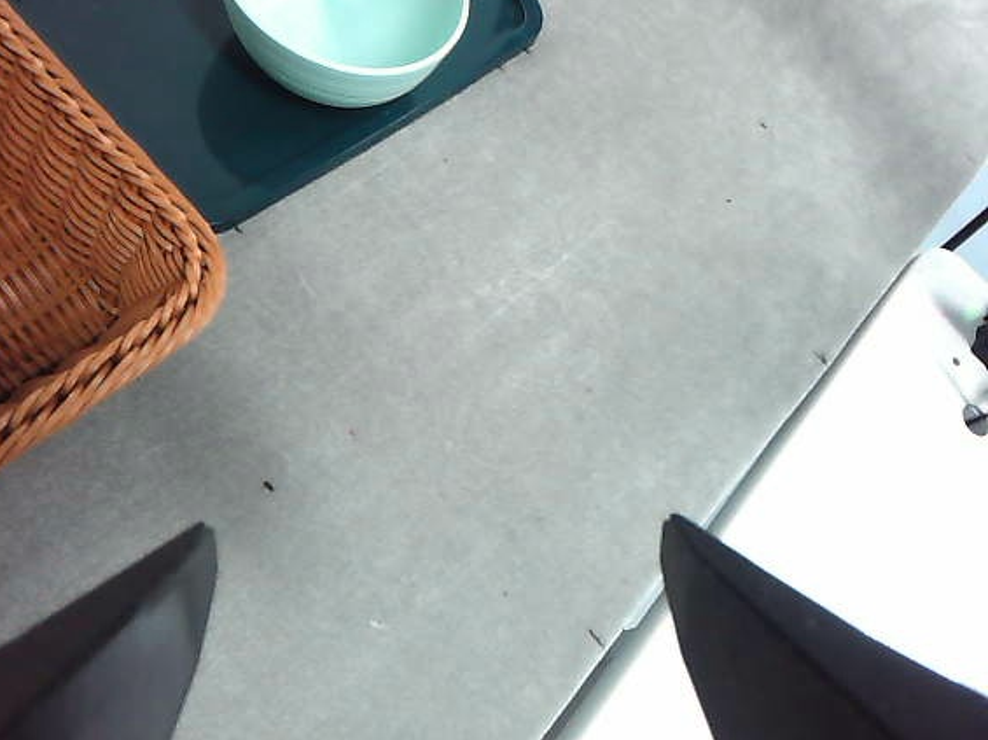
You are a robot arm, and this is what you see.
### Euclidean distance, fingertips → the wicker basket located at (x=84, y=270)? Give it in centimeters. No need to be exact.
about 26 centimeters

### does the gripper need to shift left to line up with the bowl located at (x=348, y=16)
yes

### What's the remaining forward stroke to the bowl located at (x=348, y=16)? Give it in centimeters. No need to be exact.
about 37 centimeters

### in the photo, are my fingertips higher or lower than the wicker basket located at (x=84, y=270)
lower

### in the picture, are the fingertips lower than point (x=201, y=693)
no

